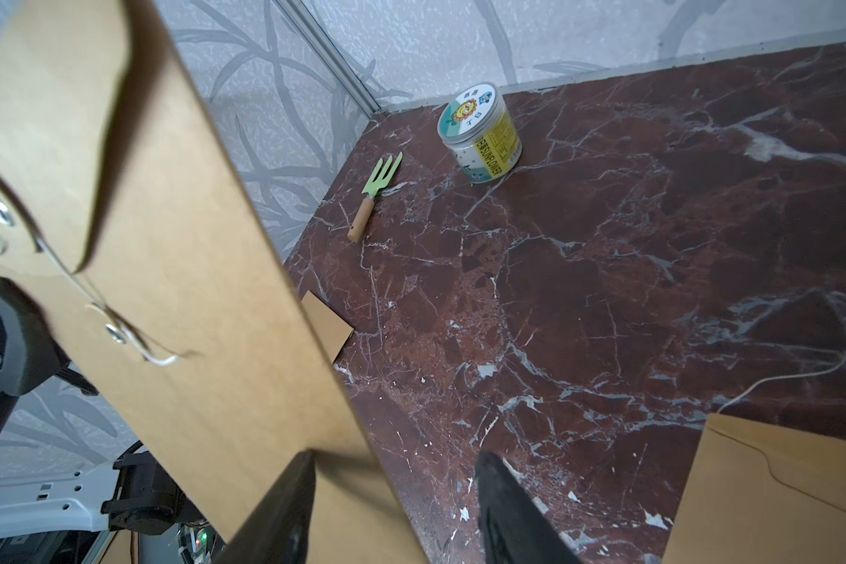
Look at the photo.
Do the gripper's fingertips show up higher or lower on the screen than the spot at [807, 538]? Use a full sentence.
The gripper's fingertips are higher in the picture.
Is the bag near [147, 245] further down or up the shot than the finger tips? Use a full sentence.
The bag near [147, 245] is further up in the shot.
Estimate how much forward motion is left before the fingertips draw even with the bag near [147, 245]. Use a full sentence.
The approach-axis offset between the TCP and the bag near [147, 245] is 1.2 centimeters.
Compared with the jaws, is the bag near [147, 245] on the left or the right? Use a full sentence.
Measured against the claw, the bag near [147, 245] lies left.
